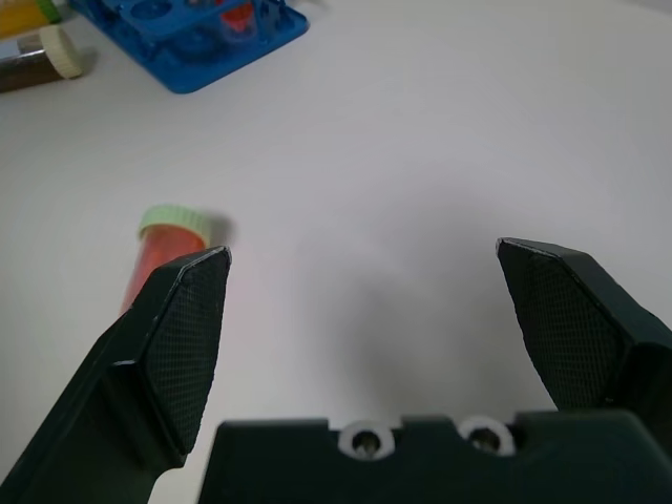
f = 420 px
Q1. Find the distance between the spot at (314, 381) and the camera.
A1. I'd say 6.8 inches.

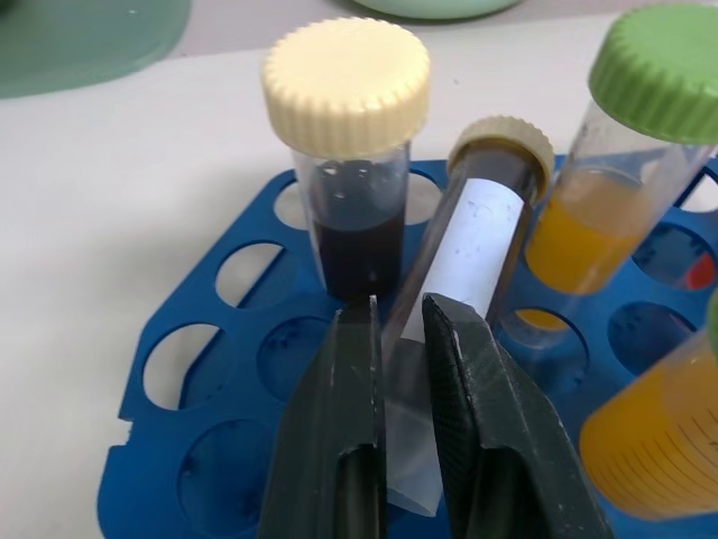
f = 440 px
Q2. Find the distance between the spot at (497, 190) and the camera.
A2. I'd say 5.3 inches.

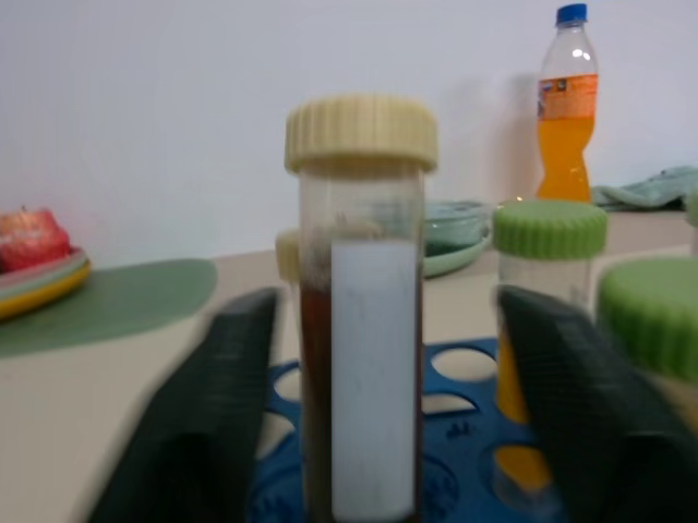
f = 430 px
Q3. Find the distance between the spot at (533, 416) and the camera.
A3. I'd say 3.5 inches.

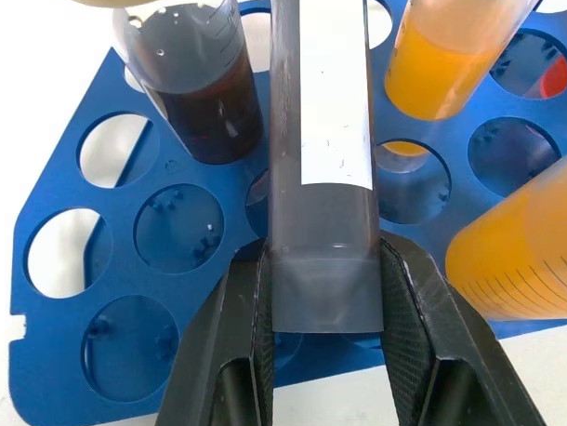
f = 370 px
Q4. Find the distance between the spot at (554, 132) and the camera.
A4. I'd say 4.6 inches.

